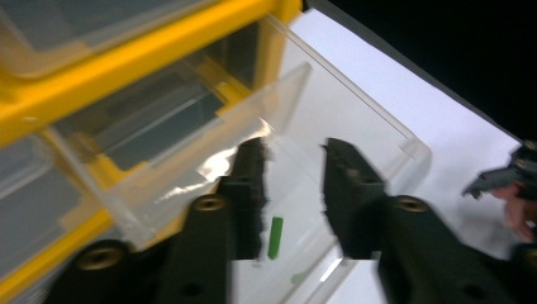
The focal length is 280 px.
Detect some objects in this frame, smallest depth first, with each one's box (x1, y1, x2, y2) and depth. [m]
1. clear plastic drawer: [0, 0, 217, 76]; 0.085 m
2. yellow drawer cabinet: [0, 0, 301, 303]; 0.123 m
3. clear plastic drawer: [0, 136, 101, 279]; 0.129 m

